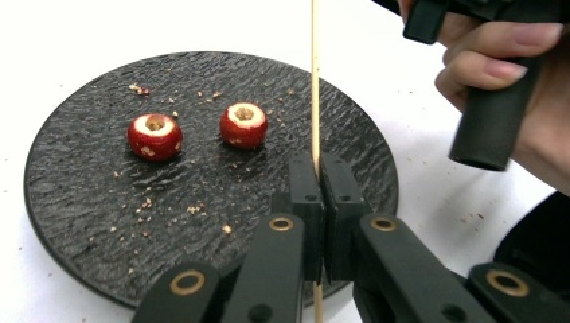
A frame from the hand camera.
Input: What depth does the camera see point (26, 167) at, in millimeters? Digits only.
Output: 139
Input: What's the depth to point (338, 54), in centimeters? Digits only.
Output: 33.9
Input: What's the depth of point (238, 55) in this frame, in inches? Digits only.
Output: 9.9
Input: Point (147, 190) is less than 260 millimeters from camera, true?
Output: Yes.
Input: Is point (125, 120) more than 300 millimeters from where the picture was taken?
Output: No.
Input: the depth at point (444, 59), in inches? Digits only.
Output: 6.1
